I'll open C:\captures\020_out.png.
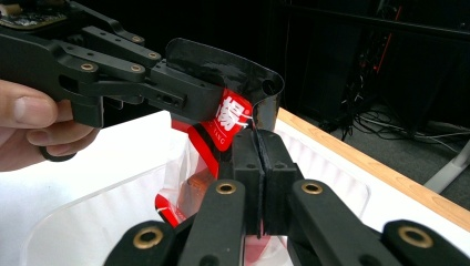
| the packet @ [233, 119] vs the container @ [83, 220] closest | the packet |
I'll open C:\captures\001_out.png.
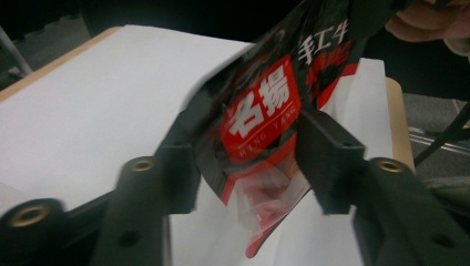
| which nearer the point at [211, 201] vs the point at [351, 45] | the point at [351, 45] |
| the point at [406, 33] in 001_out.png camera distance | 7.4 inches |
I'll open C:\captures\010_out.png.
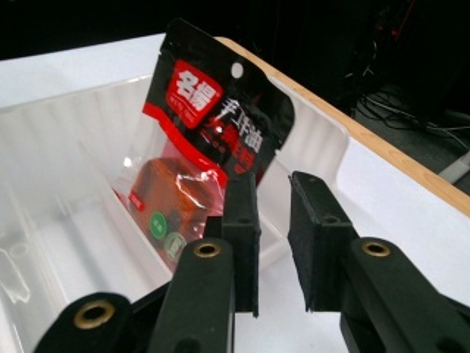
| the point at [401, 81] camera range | 69.0 inches |
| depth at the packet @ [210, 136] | 7.4 inches |
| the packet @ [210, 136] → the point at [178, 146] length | 1.1 inches |
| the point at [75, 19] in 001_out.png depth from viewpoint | 84.2 inches |
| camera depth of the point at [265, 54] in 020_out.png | 52.8 inches |
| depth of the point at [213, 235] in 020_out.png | 2.0 inches |
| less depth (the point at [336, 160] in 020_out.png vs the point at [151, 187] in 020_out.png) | the point at [151, 187] in 020_out.png |
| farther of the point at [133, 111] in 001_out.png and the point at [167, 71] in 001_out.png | the point at [167, 71] in 001_out.png |
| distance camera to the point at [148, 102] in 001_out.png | 13.3 inches |
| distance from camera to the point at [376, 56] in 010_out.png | 66.2 inches |
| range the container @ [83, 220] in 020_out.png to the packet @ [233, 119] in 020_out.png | 6.2 inches |
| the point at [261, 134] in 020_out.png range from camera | 4.1 inches |
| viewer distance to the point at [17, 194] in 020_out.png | 11.8 inches |
